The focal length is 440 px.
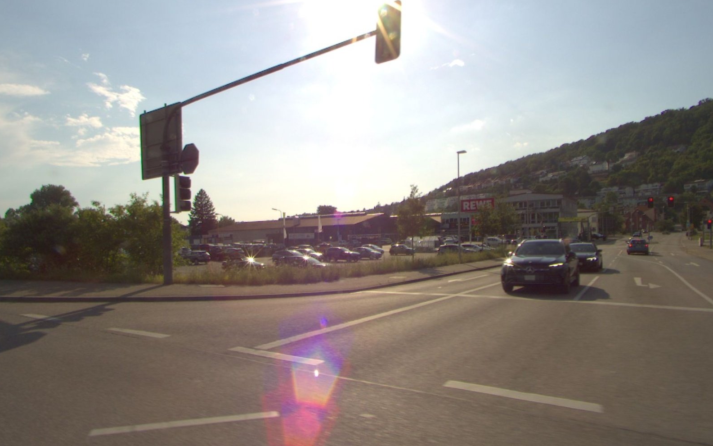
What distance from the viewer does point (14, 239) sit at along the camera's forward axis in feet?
47.8

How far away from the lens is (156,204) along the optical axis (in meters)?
16.0

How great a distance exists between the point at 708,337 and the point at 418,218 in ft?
71.3

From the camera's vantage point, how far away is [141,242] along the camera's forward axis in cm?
1718

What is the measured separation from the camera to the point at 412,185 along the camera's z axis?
2987 centimetres

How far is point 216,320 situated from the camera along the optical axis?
8356 mm

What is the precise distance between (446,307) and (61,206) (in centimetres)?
1427

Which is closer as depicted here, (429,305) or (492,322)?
(492,322)

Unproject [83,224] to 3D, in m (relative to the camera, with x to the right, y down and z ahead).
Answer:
(-10.01, 0.04, 15.55)

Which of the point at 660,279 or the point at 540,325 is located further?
the point at 660,279

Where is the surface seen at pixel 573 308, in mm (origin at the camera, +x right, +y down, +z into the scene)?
(5048, 1934, 10629)

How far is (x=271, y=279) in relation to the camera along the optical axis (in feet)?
51.8

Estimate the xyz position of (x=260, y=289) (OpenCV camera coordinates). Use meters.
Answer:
(-3.01, 1.99, 13.58)

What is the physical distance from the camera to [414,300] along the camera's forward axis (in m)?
12.2

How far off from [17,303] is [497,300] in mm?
12266

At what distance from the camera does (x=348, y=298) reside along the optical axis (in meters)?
12.7

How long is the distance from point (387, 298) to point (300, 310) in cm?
353

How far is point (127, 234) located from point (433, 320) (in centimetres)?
1272

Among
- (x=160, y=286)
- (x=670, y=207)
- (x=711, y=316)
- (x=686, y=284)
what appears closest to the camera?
(x=711, y=316)

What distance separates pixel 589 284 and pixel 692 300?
4584 millimetres

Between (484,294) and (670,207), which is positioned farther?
(670,207)

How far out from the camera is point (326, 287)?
14.9m

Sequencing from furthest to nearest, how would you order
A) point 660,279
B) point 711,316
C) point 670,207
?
point 670,207 → point 660,279 → point 711,316
